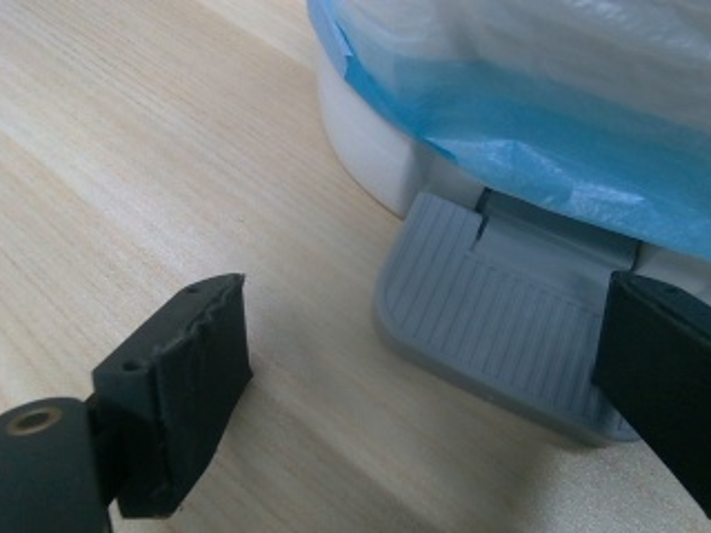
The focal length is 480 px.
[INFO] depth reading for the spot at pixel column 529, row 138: 87 millimetres
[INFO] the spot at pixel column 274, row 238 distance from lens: 126 millimetres
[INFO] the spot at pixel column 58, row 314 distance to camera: 109 millimetres
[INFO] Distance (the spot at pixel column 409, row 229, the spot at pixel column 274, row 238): 43 millimetres
